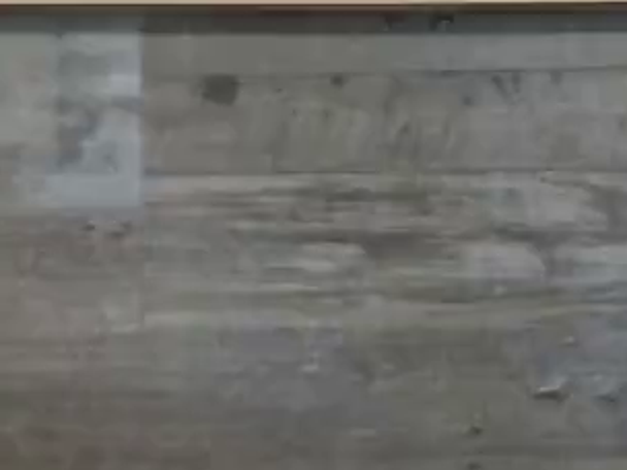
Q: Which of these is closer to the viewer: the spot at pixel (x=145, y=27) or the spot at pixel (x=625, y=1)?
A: spot at pixel (x=625, y=1)
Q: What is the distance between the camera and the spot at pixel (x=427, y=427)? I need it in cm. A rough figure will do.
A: 58
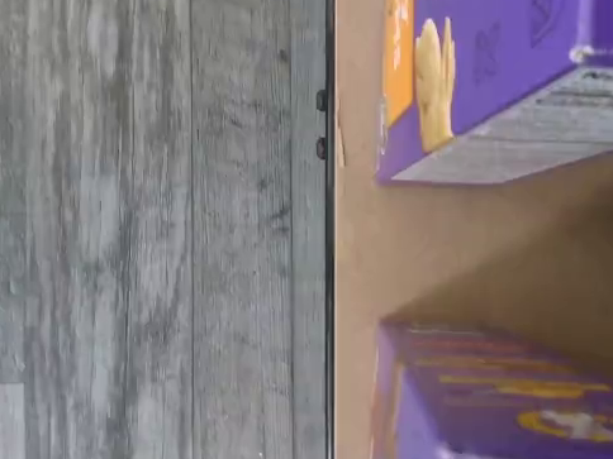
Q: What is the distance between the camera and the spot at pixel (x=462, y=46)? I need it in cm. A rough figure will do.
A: 16
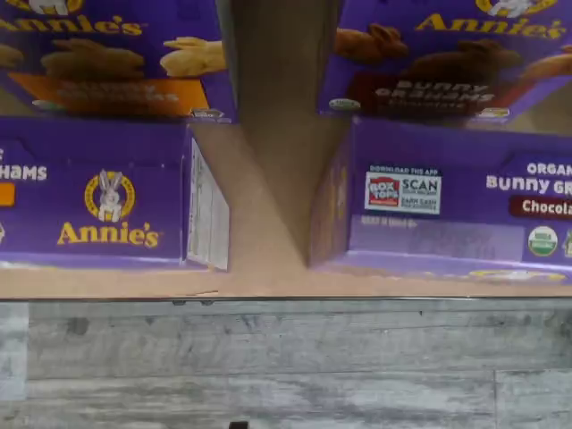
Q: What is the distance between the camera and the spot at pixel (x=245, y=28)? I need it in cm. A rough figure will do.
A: 38
